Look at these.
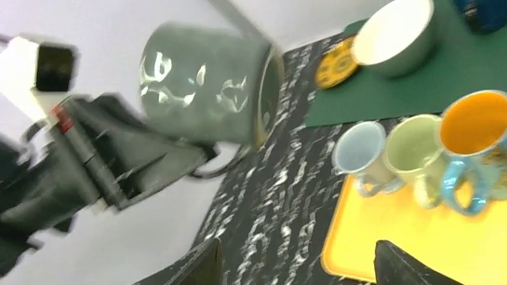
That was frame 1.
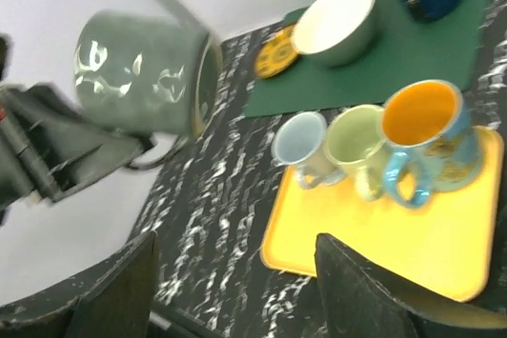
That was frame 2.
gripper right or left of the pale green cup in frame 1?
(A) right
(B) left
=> B
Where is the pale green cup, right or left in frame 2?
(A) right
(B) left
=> A
